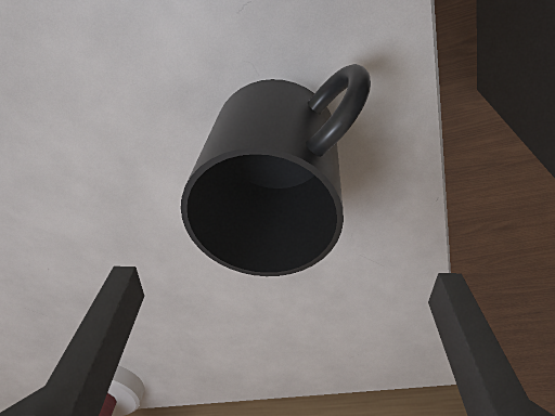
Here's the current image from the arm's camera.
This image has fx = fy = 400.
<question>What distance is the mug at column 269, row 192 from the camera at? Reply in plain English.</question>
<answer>The camera sees the mug at column 269, row 192 at a depth of 27.3 cm.</answer>
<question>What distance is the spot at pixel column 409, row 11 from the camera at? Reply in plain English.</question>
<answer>The camera sees the spot at pixel column 409, row 11 at a depth of 20.7 cm.</answer>
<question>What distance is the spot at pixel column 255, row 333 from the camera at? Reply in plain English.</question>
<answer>The camera sees the spot at pixel column 255, row 333 at a depth of 38.7 cm.</answer>
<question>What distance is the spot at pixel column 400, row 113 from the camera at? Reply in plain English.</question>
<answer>The camera sees the spot at pixel column 400, row 113 at a depth of 24.1 cm.</answer>
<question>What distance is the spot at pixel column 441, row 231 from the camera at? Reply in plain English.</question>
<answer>The camera sees the spot at pixel column 441, row 231 at a depth of 29.3 cm.</answer>
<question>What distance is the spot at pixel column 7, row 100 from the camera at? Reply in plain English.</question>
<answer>The camera sees the spot at pixel column 7, row 100 at a depth of 25.6 cm.</answer>
